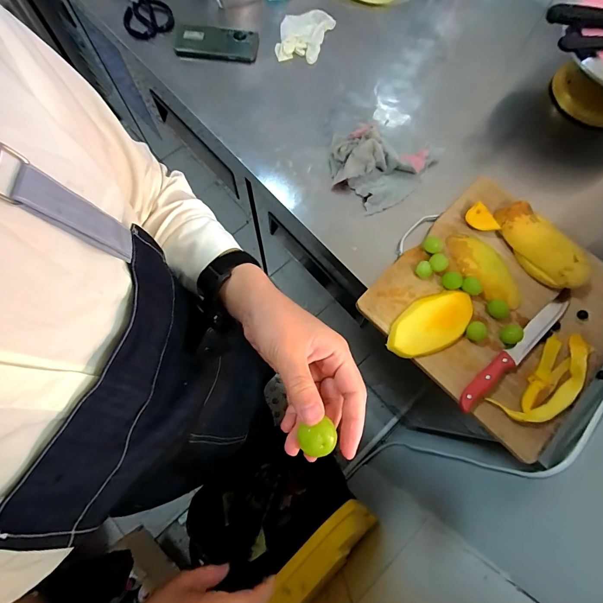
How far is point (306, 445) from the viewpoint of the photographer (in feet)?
0.74

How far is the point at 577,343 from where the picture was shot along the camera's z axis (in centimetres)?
52.7

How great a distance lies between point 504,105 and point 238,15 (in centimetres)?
65.0

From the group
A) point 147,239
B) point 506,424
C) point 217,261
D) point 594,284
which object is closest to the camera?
point 147,239

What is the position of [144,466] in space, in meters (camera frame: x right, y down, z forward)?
(-0.123, 0.130, 0.265)

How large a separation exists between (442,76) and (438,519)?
0.94m

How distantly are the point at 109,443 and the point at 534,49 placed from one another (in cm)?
104.4

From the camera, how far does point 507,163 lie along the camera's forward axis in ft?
2.60

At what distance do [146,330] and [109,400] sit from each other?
53 millimetres

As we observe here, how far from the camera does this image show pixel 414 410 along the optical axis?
0.96 metres

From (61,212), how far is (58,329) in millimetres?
69

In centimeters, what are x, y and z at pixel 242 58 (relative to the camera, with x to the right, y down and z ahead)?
(-12.1, -50.1, 69.7)

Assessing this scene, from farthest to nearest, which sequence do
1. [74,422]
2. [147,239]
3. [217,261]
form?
1. [217,261]
2. [147,239]
3. [74,422]

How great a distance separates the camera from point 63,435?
20.2cm

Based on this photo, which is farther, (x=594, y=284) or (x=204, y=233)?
(x=594, y=284)

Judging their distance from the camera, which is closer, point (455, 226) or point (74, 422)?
point (74, 422)

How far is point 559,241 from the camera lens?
20.82 inches

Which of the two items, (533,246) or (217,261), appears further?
(533,246)

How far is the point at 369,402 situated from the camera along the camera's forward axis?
1272 mm

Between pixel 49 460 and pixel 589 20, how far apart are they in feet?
3.04

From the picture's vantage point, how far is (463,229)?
58.7 cm

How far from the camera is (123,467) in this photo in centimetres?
24.0

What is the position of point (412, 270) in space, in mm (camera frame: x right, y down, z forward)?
(184, -51, 559)
